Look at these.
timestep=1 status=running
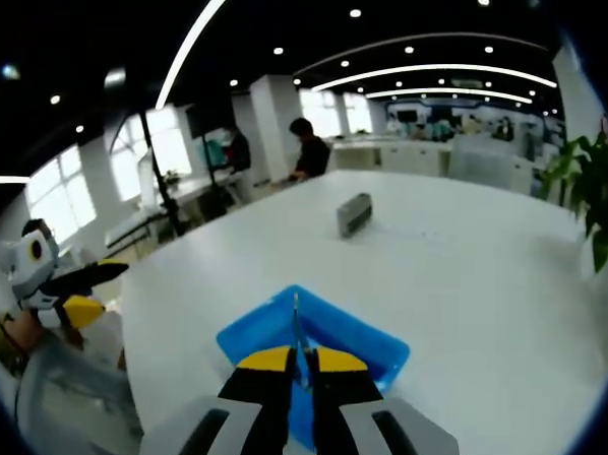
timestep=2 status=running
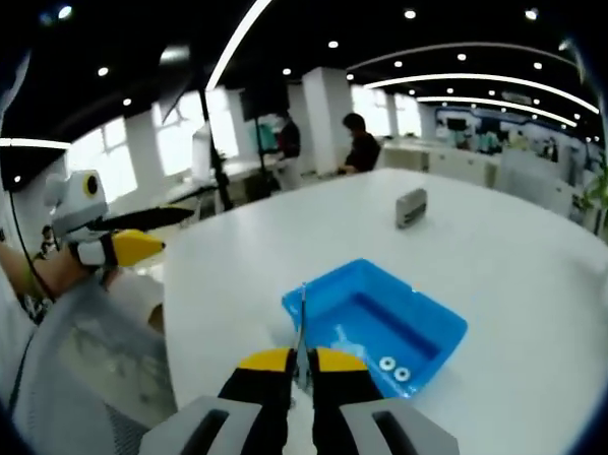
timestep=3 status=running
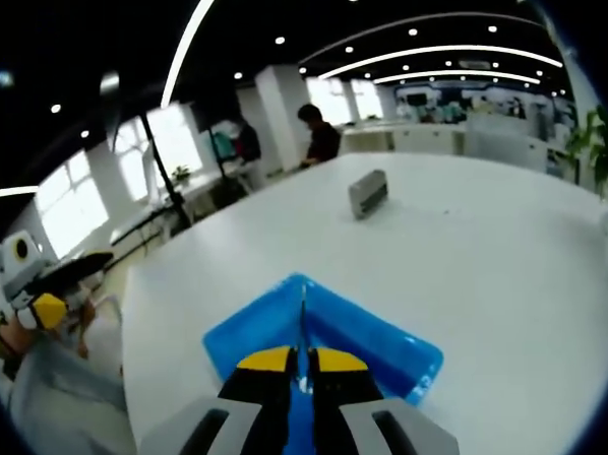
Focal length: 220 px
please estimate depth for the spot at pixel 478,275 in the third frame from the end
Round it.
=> 0.3 meters
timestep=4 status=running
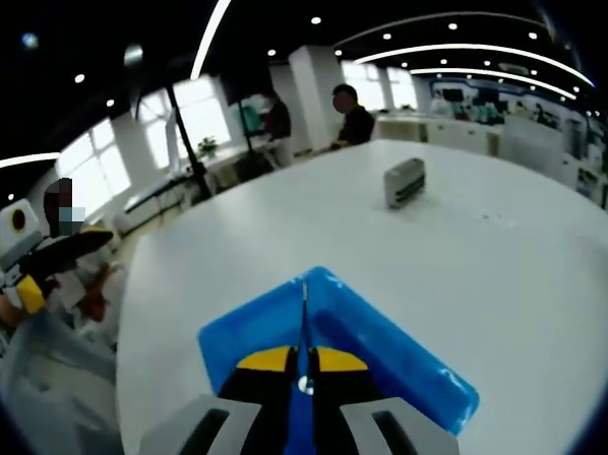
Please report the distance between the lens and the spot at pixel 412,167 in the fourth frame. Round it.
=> 0.3 meters
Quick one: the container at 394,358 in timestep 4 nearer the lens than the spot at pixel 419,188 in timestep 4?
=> yes
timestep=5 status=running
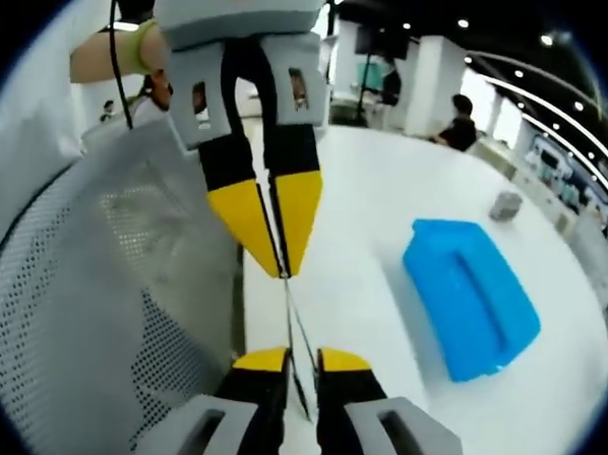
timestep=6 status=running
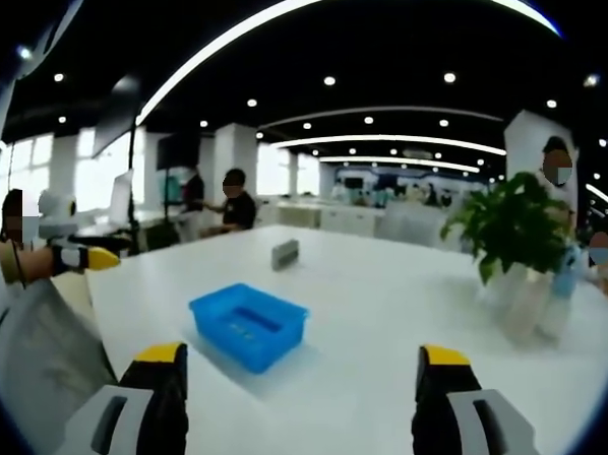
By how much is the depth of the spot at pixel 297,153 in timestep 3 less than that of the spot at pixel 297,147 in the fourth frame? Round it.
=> 0.6 meters
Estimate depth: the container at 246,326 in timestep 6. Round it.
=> 0.3 meters
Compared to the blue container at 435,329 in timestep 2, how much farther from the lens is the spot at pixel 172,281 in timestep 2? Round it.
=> 0.2 meters
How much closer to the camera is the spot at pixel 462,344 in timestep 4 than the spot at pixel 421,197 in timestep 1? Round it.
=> 0.5 meters
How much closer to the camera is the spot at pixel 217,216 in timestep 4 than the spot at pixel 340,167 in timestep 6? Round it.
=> 5.2 meters
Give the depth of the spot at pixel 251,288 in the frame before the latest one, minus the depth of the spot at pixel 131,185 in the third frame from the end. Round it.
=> -2.8 meters
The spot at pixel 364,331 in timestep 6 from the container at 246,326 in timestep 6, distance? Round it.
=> 0.2 meters
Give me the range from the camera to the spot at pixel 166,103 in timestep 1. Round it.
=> 3.0 meters
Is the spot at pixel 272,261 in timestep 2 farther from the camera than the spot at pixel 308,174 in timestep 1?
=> no
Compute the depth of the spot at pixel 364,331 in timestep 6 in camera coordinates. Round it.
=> 0.3 meters
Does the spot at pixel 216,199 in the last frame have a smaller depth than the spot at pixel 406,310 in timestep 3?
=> no
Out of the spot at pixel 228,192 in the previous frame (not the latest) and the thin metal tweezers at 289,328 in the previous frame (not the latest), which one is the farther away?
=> the thin metal tweezers at 289,328 in the previous frame (not the latest)
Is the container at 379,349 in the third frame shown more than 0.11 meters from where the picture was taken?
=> yes
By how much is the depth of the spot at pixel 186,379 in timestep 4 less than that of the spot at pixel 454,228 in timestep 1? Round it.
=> 0.3 meters
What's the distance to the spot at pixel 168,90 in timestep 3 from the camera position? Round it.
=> 2.3 meters
